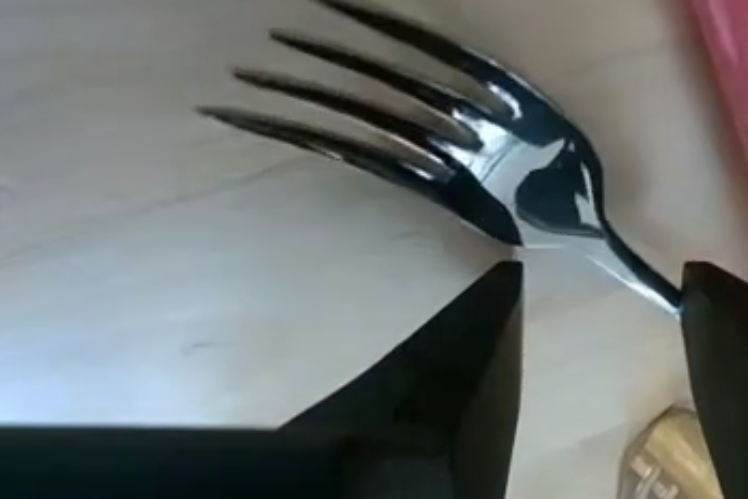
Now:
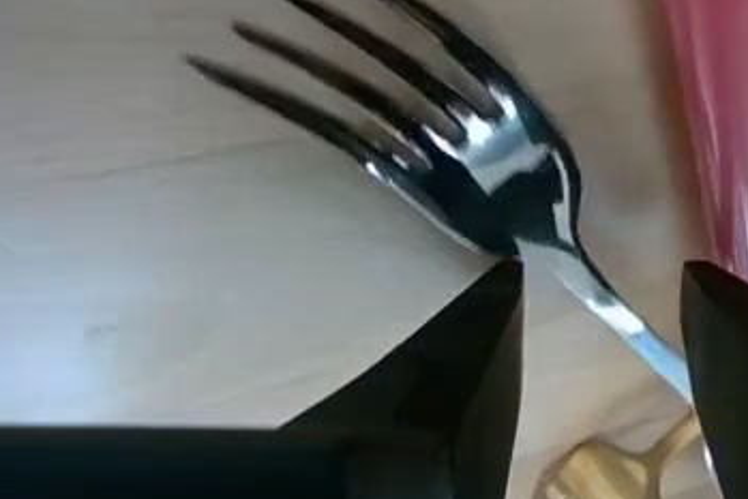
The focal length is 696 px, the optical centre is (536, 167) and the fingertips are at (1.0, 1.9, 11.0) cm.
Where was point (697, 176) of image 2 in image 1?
[738, 137]
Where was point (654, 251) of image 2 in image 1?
[701, 219]
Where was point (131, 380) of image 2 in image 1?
[232, 387]
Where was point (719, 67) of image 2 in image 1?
[740, 32]
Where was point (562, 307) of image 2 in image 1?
[604, 287]
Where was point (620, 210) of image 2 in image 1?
[656, 184]
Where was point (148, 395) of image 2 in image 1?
[251, 399]
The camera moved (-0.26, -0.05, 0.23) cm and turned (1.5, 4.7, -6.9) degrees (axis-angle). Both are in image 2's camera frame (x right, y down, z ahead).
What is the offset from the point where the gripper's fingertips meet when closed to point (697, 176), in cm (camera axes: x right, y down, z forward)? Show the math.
Match in image 1: (738, 137)
Lens distortion: small
With the camera's turn undone = (738, 137) rotated by (-1.5, -4.7, 6.9) degrees = (678, 176)
Disparity in x = 678 - 697 = -19 px
Pixels from centre = 678 - 536 = 142 px
Depth = (focal length × move right - pixels from centre × move ahead) / disparity = (696 × (-0.26) - 142 × 0.23) / (-19) = (-180.96 - 32.66) / (-19) = -213.62 / (-19) = 11.2 cm
Right of the camera = (x - centre x) × depth / focal length = (697 - 536) × 11.2 / 696 = 2.6 cm
Down from the camera = (y - centre y) × depth / focal length = (176 - 167) × 11.2 / 696 = 0.1 cm
Offset = (right, down, depth) - fingertips = (2.6, 0.1, 11.2) - (1.0, 1.9, 11.0) = (1.6, -1.8, 0.2) cm
Between the fingers? maybe
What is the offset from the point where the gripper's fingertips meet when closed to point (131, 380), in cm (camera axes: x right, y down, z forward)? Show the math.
Match in image 1: (232, 387)
Lens distortion: small, but the parallax is too slight for a reliable depth
Estimated depth ≈ 10.9 cm
Right of the camera = (x - centre x) × depth / focal length = (131 - 536) × 10.9 / 696 = -6.3 cm
Down from the camera = (y - centre y) × depth / focal length = (380 - 167) × 10.9 / 696 = 3.3 cm
Offset = (right, down, depth) - fingertips = (-6.3, 3.3, 10.9) - (1.0, 1.9, 11.0) = (-7.3, 1.4, -0.1) cm
Between the fingers? no
